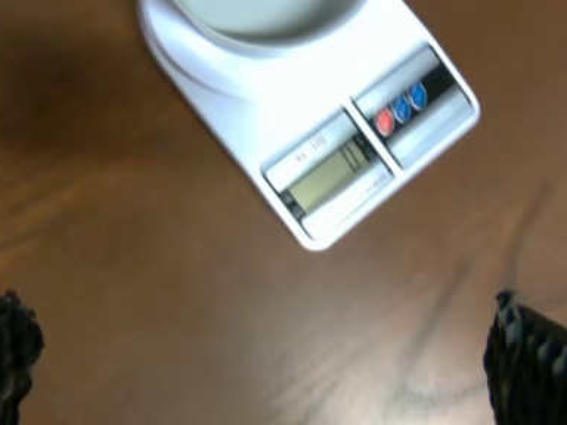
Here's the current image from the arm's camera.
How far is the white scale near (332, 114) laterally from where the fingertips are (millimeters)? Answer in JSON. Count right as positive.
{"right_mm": 41}

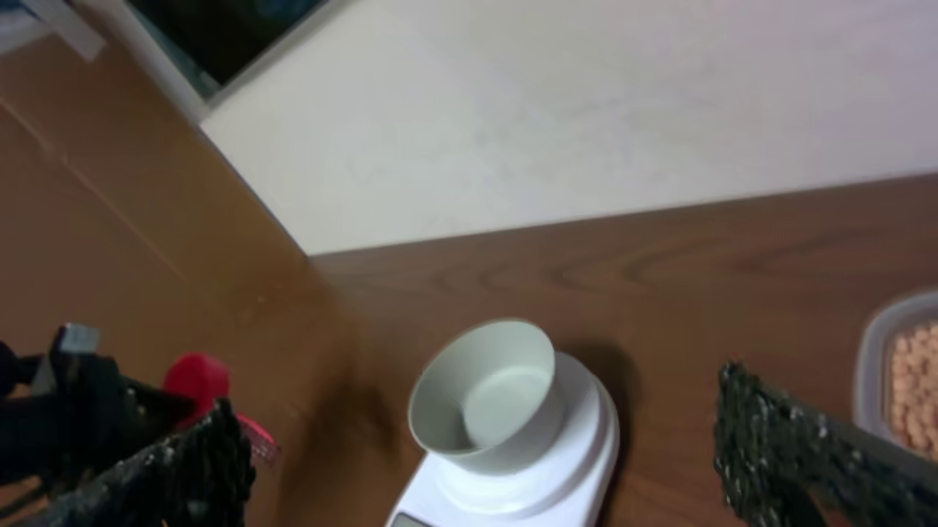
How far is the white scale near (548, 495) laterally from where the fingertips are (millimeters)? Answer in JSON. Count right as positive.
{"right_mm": 54}

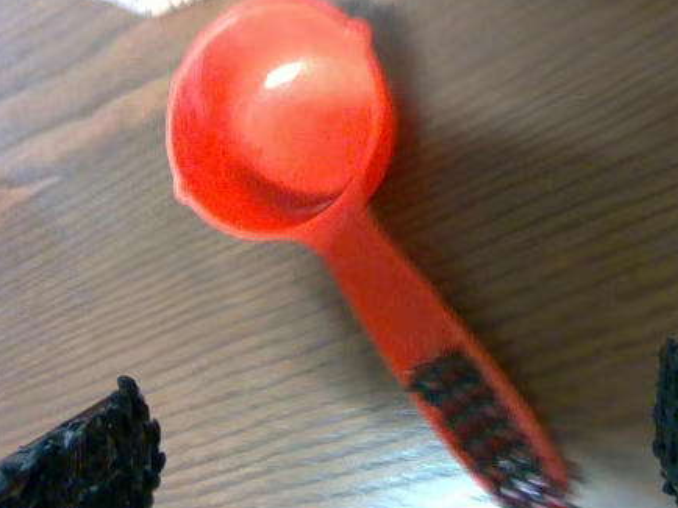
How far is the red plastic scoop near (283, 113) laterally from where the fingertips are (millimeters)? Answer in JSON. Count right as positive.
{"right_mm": -34}

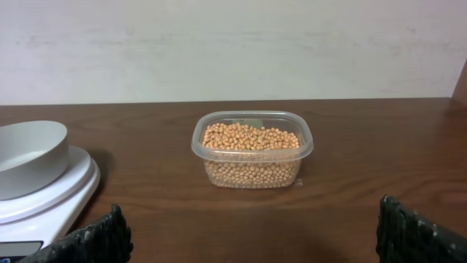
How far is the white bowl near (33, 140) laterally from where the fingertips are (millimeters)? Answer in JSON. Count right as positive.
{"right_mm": -297}

